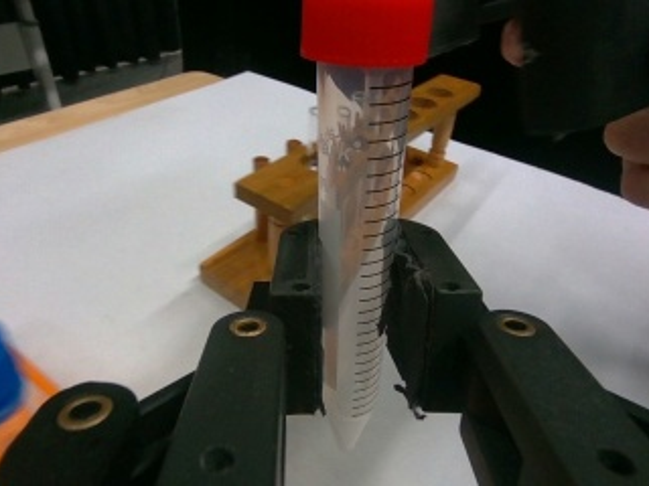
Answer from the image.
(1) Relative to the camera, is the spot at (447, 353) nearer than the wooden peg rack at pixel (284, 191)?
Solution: yes
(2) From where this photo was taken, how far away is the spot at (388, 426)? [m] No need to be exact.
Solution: 0.21 m
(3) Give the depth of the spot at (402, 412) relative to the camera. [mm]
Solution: 217 mm
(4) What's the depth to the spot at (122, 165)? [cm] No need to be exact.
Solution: 37 cm
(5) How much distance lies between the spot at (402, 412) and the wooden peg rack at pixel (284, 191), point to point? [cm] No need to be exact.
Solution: 12 cm
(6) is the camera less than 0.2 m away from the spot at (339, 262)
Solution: yes
